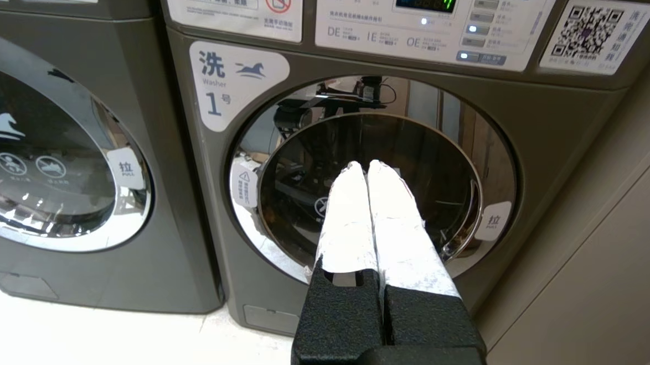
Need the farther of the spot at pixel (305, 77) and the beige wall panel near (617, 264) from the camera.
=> The beige wall panel near (617, 264) is farther.
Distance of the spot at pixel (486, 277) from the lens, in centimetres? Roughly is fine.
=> Approximately 80 cm.
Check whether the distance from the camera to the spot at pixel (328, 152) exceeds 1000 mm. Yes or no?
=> No
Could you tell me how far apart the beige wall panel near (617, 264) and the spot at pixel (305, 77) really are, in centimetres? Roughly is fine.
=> Roughly 70 cm in a straight line.
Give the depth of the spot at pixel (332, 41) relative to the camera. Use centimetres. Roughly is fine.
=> Looks like 48 cm.
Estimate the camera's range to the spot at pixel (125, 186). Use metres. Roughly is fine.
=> Roughly 0.75 m.
